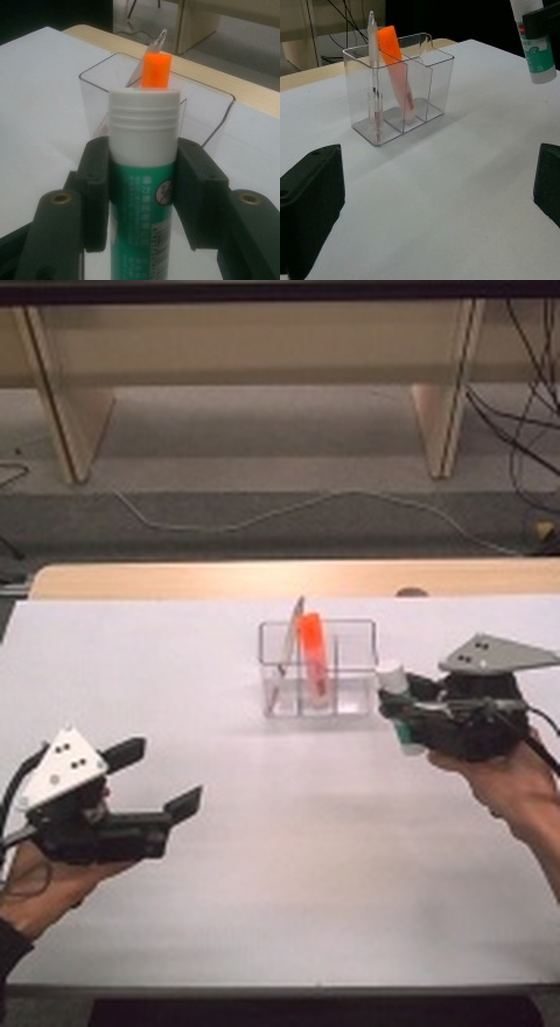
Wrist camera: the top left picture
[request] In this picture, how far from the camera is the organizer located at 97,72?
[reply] The depth is 24.7 centimeters.
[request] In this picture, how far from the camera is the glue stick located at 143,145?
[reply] The depth is 7.2 centimeters.
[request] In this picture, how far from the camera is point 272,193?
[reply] The depth is 27.2 centimeters.
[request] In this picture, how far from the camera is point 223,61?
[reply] The depth is 184.6 centimeters.
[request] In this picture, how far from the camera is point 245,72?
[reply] The depth is 174.0 centimeters.
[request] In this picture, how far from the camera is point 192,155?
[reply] The depth is 8.2 centimeters.
